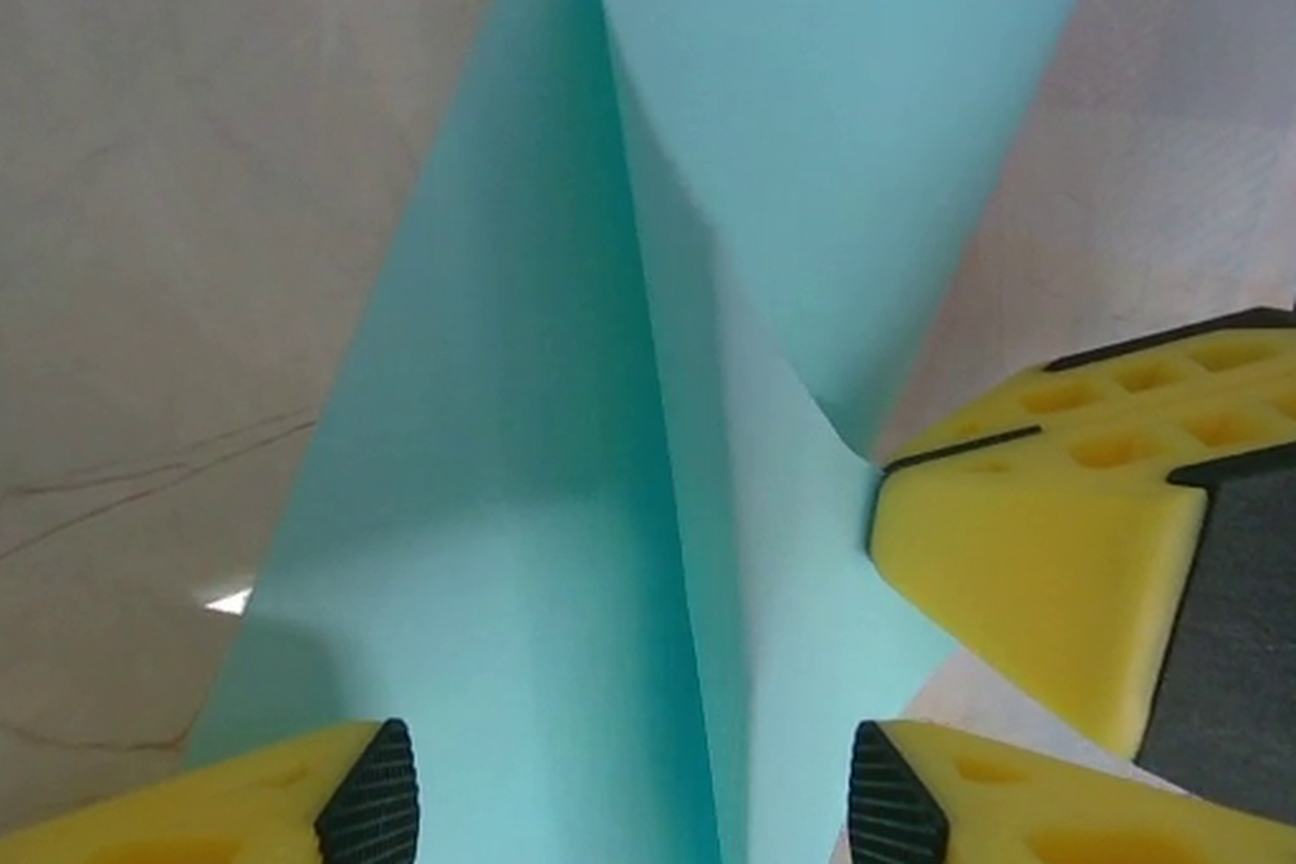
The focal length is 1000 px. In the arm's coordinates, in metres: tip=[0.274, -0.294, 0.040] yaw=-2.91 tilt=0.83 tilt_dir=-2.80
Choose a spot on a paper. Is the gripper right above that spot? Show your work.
Paper: at (567, 546)
Where the gripper would land: (477, 672)
Gap right in the picture ≈ 0.013 m
Gap up in the picture ≈ 0.010 m
Picture right, in the arm's axes = (cos(yaw), sin(yaw)) = (cos(-2.91), sin(-2.91)) = (-0.973, -0.230)
Picture up, in the arm's axes = (-sin(yaw), cos(yaw)) = (0.230, -0.973)
Move = gap right * picture right + gap up * picture up = 0.013 * (-0.973, -0.230) + 0.010 * (0.230, -0.973) = (-0.010, -0.013) m
Goal = tip + move = (0.274, -0.294) + (-0.010, -0.013) = (0.264, -0.307) m
Distance to move = sqrt((-0.010)^2 + (-0.013)^2) = 0.016 m
Lined up (within 0.02 m)? 0.016 < 0.02, so yes
